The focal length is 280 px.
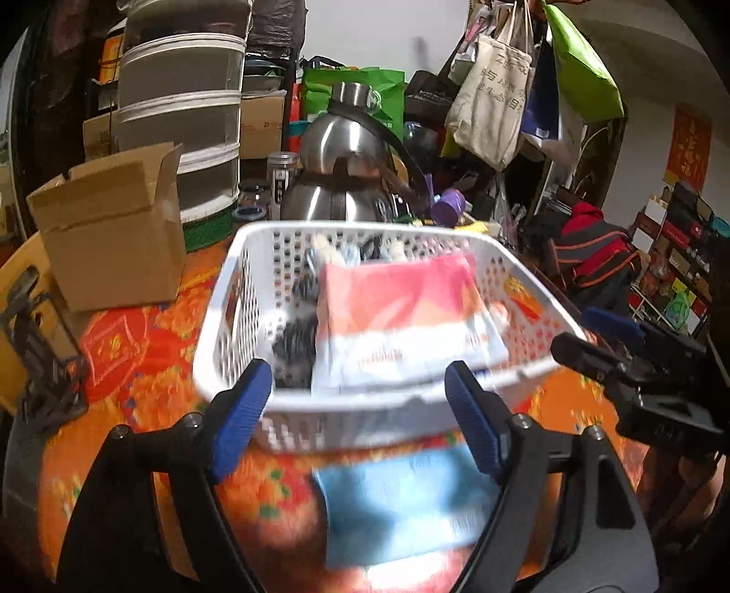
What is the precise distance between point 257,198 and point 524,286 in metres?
0.411

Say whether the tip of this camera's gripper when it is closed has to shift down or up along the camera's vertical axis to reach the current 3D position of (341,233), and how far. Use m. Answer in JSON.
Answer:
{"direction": "up", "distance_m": 0.090}

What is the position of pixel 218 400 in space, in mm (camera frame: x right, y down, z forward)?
(-46, 38, 80)

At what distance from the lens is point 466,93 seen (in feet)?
1.972

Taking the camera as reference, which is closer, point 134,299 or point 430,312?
point 430,312

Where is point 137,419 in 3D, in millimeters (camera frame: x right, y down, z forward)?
(-220, 132, 192)

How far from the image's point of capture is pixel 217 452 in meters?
0.060

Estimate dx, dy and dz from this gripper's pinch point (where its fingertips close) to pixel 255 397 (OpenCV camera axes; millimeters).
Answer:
(-38, 6, -37)

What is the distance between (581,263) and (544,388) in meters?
0.572

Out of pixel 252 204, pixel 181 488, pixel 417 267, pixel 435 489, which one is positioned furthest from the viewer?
pixel 252 204

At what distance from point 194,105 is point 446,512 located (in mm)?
547

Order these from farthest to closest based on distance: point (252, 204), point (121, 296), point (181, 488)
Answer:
point (252, 204) → point (121, 296) → point (181, 488)

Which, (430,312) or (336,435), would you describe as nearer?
(336,435)

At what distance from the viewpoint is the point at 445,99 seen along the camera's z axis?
96.6 centimetres

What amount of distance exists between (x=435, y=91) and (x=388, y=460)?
1.356m

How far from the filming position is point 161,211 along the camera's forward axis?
261mm

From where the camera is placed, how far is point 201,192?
0.398m

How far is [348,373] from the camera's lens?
0.170 m

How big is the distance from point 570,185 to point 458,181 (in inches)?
65.46

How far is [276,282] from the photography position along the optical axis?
11.44 inches

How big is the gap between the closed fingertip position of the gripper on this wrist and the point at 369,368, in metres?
0.046

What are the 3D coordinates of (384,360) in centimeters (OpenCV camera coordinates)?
(1.7, 4.7, 17.7)

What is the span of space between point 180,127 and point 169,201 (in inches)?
5.05

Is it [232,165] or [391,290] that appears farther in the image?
[232,165]

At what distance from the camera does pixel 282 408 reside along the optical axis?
136mm

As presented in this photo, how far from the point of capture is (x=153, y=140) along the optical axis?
0.284 meters

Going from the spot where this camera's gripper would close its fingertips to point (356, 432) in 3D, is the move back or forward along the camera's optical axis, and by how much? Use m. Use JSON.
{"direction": "forward", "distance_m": 0.048}
